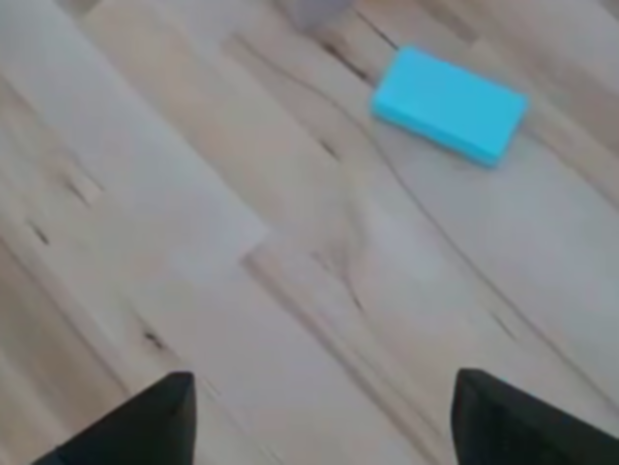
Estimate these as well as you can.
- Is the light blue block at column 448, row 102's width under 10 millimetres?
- no
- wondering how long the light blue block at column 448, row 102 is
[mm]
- about 61 millimetres
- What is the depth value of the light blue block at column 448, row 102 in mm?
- about 273 millimetres
